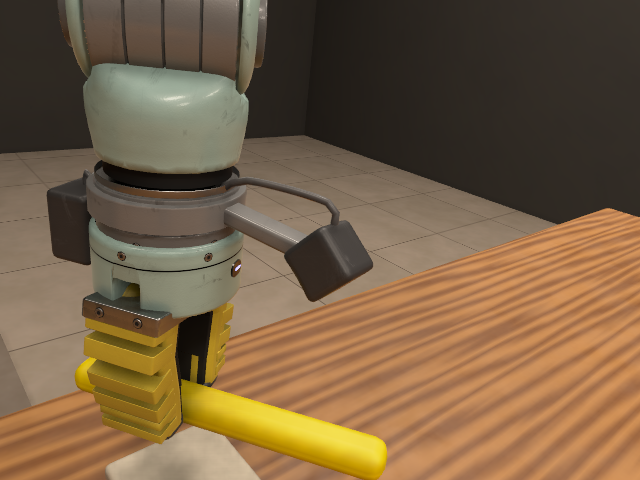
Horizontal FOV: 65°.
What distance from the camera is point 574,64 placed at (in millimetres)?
3296

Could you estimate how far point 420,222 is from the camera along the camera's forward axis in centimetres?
330.4

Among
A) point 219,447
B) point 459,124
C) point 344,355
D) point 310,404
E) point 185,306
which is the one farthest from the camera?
point 459,124

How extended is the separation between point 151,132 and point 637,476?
14.80 inches

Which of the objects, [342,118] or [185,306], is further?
[342,118]

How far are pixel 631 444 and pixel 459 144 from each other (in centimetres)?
391.4

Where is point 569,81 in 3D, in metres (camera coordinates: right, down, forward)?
(1.663, -1.056, 3.338)

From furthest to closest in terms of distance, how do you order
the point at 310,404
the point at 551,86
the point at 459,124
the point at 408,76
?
1. the point at 408,76
2. the point at 459,124
3. the point at 551,86
4. the point at 310,404

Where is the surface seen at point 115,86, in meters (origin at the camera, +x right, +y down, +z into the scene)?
(-0.075, -0.056, 0.183)

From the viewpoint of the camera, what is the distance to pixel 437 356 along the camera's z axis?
0.445 m

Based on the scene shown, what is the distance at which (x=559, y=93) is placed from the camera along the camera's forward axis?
3401mm

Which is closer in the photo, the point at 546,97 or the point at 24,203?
the point at 24,203

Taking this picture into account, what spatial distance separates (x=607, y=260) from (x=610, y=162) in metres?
2.979

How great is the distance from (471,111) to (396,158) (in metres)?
0.864

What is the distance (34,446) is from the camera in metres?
0.311

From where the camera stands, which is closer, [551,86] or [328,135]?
[551,86]

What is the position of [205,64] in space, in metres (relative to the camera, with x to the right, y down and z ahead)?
(-0.043, -0.066, 0.189)

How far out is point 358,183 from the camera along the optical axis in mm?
4001

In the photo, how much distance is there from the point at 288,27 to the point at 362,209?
8.112 feet

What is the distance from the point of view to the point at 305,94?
534.7 cm

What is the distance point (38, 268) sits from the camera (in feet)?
7.275

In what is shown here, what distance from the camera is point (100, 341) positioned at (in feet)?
0.722

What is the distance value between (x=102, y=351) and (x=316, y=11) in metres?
5.365
